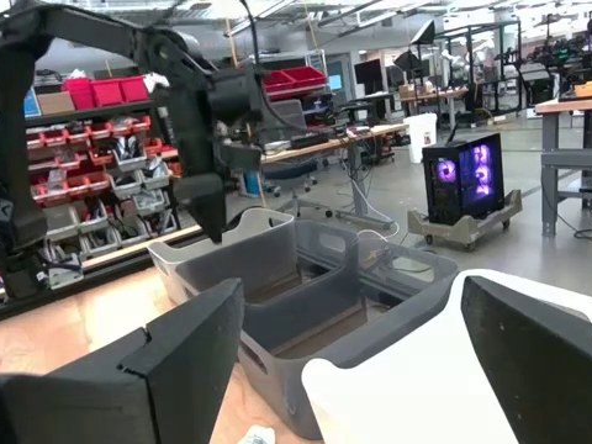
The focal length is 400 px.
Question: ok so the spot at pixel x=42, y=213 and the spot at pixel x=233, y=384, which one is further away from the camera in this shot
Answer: The spot at pixel x=42, y=213

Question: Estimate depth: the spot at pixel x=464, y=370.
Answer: Around 10.0 inches

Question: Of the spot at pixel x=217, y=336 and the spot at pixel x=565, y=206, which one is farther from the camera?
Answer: The spot at pixel x=565, y=206

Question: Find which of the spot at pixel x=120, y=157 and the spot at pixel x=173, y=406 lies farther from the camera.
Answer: The spot at pixel x=120, y=157

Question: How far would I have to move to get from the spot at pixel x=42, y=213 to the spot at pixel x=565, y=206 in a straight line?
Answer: Around 113.9 inches

